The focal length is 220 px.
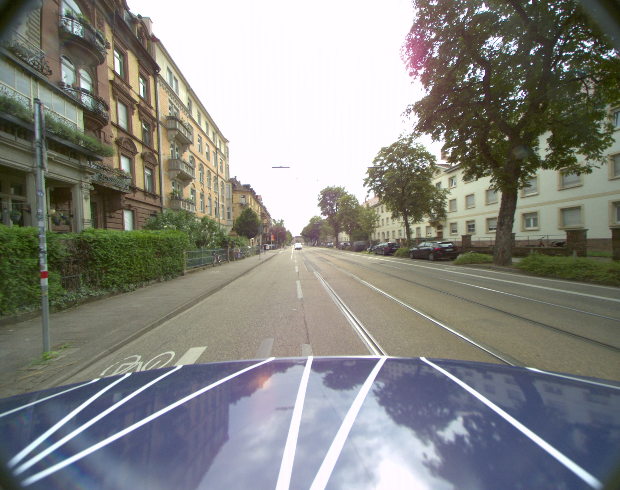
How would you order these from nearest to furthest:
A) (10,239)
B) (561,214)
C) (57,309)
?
(10,239)
(57,309)
(561,214)

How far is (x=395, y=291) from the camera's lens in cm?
702

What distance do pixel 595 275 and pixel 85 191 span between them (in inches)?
799

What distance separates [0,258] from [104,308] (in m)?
2.36

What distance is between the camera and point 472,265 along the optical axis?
12250mm

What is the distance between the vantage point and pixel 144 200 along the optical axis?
16.9m

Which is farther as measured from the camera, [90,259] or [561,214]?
[561,214]

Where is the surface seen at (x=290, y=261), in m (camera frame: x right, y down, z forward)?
(-1.99, 1.31, 20.50)

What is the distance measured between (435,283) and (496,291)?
1748 mm

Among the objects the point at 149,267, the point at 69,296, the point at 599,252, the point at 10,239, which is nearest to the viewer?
the point at 10,239

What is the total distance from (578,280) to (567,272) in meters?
0.55

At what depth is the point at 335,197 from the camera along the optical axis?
48.3m

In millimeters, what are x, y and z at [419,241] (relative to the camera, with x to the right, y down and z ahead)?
(12673, -677, 25544)

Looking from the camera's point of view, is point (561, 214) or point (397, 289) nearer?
point (397, 289)

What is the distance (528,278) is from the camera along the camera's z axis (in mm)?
8671

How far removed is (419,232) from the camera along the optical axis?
3626 cm

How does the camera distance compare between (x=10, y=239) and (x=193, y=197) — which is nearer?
(x=10, y=239)

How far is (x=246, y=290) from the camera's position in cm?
836

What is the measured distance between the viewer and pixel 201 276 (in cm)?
1131

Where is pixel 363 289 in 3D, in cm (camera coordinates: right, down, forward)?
(178, 143, 737)

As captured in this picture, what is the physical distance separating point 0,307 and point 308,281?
302 inches

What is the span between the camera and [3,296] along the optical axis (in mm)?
4135

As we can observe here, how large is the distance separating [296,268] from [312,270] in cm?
198
